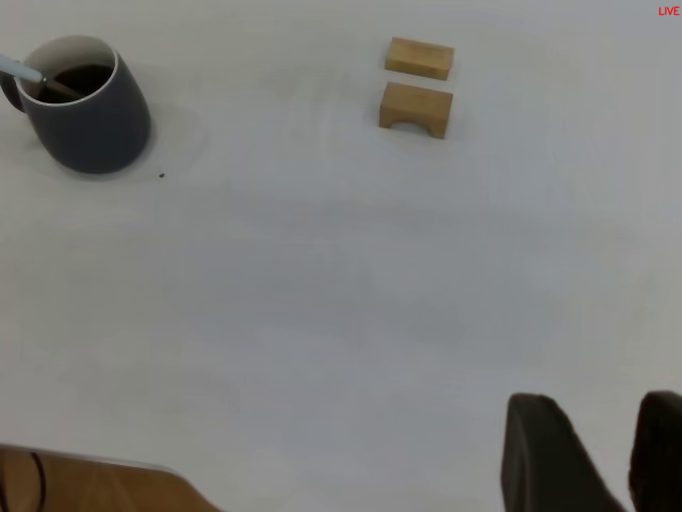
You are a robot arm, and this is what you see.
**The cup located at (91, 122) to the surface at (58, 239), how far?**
10.1 cm.

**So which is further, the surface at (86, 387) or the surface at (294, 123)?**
The surface at (294, 123).

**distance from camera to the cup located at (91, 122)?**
51.6 cm.

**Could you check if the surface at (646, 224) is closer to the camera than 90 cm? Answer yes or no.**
Yes.

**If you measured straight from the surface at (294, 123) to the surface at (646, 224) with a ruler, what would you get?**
31.8 cm.

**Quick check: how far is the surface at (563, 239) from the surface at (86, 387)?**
39.2 cm.

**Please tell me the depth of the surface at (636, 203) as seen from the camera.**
56.0 cm.

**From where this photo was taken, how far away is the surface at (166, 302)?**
51.1 cm.

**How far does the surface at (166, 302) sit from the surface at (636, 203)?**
40.2 cm.

